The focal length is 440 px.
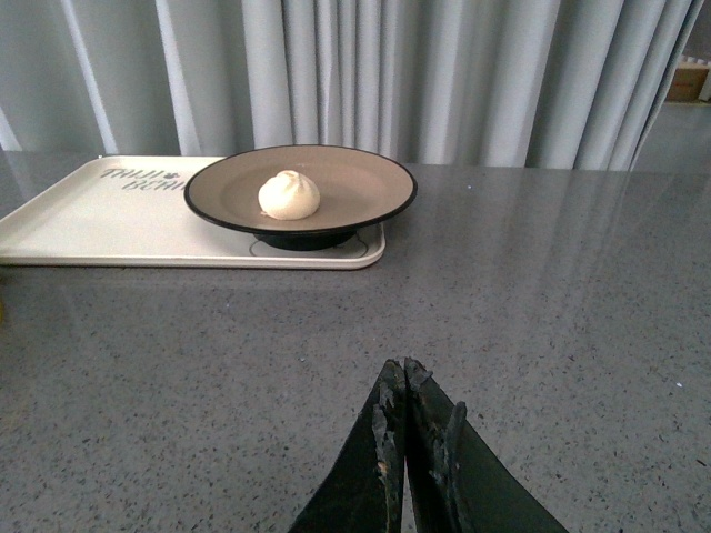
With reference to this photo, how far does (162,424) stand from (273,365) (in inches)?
2.96

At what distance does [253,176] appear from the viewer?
0.495 m

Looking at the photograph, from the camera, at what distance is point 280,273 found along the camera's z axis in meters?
0.394

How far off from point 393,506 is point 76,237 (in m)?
0.488

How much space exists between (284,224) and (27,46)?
0.526 meters

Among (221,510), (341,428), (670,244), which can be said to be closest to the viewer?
(221,510)

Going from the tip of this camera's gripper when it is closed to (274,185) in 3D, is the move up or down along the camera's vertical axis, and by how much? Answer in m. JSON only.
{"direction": "up", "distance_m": 0.103}

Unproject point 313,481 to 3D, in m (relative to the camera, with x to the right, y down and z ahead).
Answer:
(-0.022, 0.107, 0.226)

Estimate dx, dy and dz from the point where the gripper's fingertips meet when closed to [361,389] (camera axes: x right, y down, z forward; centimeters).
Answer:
(-0.4, 5.2, 18.0)

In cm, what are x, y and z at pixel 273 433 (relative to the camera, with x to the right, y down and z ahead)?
(-4.7, 9.2, 25.0)

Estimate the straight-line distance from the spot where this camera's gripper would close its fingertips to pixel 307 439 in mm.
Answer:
168

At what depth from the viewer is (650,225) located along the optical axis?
0.496 meters

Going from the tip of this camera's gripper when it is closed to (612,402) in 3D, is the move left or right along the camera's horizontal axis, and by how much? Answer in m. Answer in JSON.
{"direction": "right", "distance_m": 0.153}

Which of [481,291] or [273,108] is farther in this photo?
[273,108]

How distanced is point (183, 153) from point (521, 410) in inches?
23.25

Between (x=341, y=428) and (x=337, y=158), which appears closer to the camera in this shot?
(x=341, y=428)

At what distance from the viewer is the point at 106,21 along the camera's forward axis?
570 millimetres

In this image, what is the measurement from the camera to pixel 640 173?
0.640m

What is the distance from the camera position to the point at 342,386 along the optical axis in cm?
28.2

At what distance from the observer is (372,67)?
58.1 cm

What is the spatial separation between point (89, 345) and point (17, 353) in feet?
0.154

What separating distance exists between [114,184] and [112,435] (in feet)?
1.395

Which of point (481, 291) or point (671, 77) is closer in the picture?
point (481, 291)

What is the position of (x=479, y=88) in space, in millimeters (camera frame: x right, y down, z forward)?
(177, -264, 632)

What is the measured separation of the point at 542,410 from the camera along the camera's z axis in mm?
269

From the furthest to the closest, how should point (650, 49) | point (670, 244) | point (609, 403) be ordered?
point (650, 49) → point (670, 244) → point (609, 403)

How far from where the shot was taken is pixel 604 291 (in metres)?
0.381
